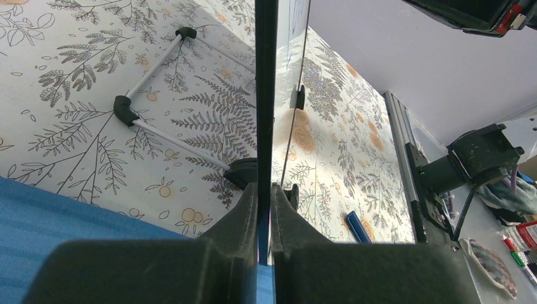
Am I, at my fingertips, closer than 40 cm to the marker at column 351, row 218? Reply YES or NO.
YES
